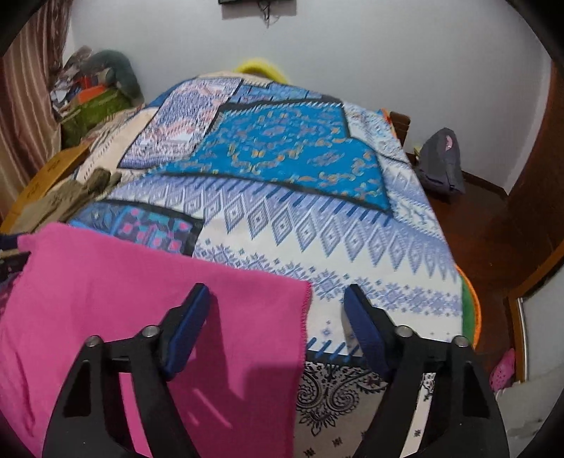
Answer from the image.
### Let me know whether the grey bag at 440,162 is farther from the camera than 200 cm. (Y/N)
N

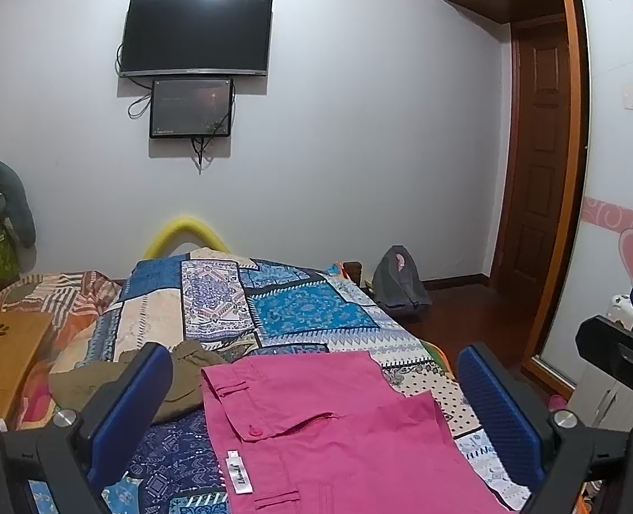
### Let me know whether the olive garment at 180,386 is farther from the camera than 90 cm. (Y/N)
N

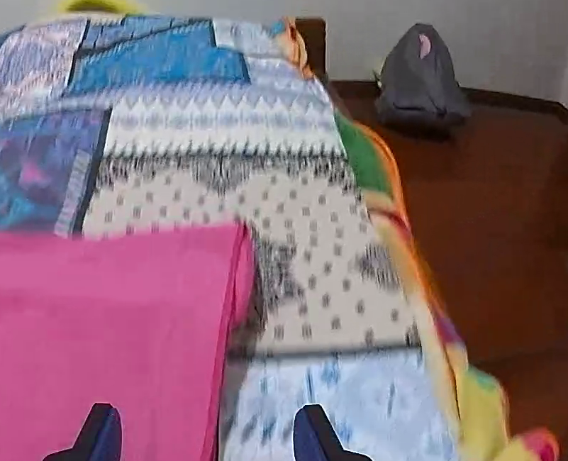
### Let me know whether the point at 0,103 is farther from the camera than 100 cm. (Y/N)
N

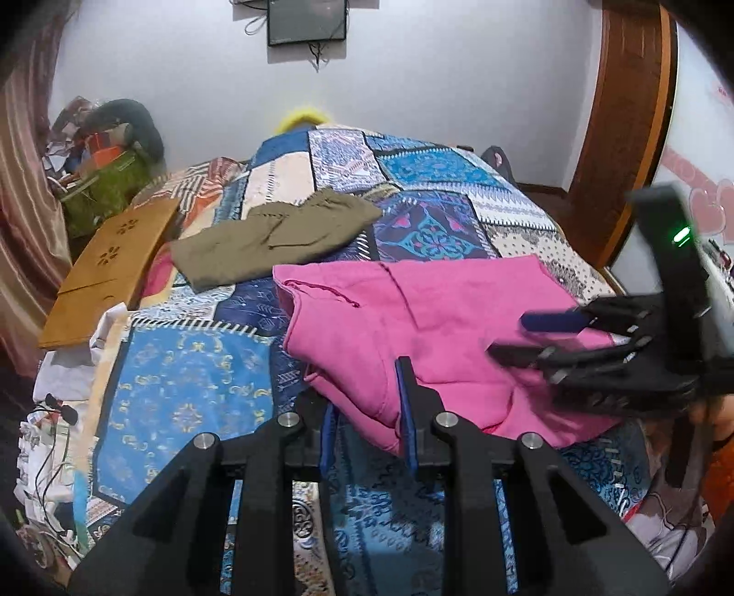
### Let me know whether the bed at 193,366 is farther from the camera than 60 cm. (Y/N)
N

